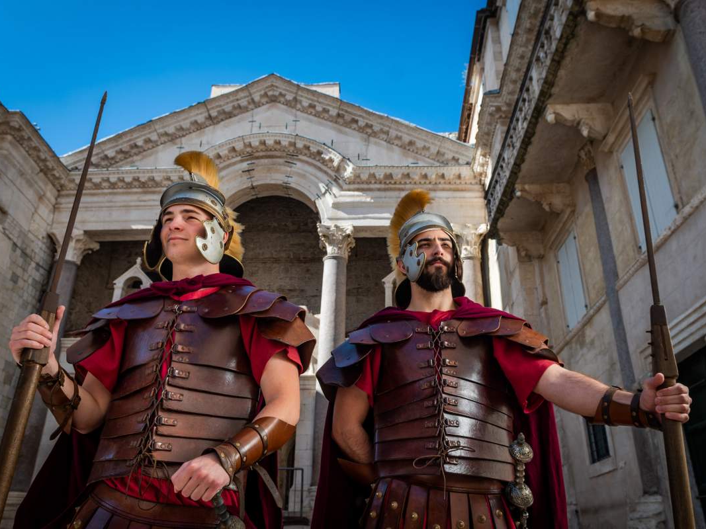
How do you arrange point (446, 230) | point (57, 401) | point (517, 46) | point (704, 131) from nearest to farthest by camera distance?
1. point (57, 401)
2. point (446, 230)
3. point (704, 131)
4. point (517, 46)

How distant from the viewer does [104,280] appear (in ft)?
67.9

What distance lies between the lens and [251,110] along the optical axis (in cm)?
1858

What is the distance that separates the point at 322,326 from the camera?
49.0 ft

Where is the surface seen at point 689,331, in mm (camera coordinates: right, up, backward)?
(3476, -693, -5797)

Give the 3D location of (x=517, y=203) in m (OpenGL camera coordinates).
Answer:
(2.93, 1.08, -10.11)

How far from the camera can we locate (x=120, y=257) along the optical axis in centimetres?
2120

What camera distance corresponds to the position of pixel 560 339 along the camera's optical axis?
33.7 feet

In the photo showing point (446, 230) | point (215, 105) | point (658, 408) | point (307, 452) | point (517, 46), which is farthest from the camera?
point (215, 105)

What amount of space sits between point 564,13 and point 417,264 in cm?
465

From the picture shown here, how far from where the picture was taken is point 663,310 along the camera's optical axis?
7.83 ft

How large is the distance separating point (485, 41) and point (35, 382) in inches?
647

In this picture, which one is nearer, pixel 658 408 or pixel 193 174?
pixel 658 408

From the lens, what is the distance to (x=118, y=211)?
17.2 meters

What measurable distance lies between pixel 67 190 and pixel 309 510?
1180 cm

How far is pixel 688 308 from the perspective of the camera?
5817 mm

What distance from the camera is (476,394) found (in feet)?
9.88

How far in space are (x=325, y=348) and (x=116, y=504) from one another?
12.1m

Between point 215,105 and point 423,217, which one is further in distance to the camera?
point 215,105

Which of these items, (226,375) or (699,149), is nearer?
(226,375)

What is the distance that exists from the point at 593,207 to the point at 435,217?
564 cm

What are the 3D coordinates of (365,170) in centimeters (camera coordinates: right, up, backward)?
(37, 274, -1656)

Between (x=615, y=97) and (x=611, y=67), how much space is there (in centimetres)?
64
